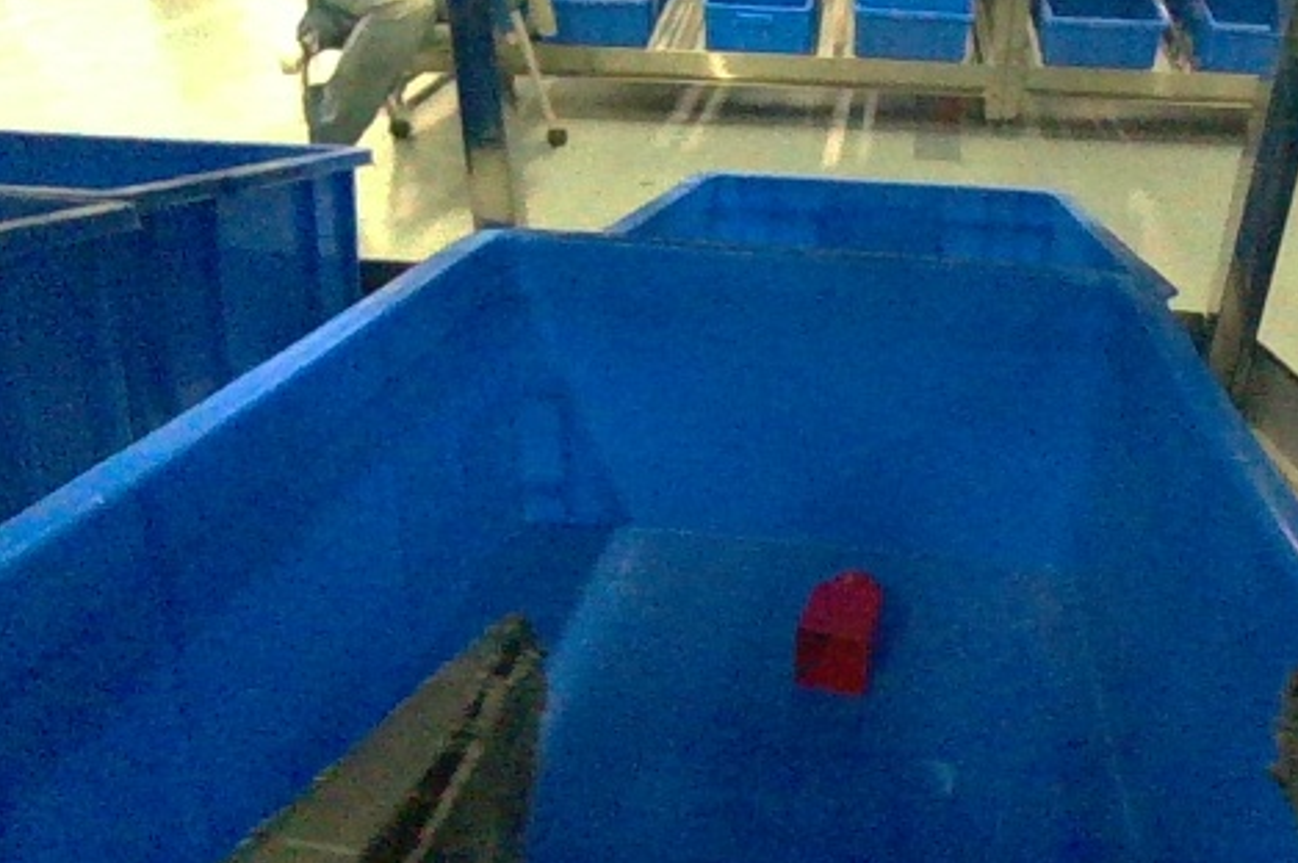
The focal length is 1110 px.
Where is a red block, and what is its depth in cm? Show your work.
Position in the image: (837, 632)
Edges: (826, 691), (847, 573)
Size in the image = √((847 − 826)² + (691 − 573)²) = 120 px
True size ≈ 5.7 cm
Depth = focal length × true size / size in the image = 1110 × 5.7 / 120 = 52.7 cm
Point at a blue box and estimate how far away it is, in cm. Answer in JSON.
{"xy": [217, 571], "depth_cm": 32.6}
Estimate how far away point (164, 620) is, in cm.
30.3
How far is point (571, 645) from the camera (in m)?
0.511
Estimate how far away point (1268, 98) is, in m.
0.905
